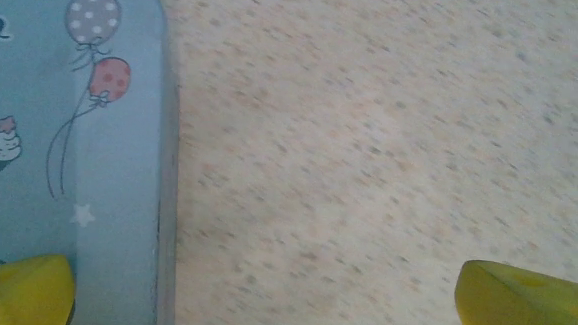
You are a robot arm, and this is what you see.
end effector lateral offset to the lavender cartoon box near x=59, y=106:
5.4 centimetres to the left
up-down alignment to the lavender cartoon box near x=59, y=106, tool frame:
3.4 centimetres up
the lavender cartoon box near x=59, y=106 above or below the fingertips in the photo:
above
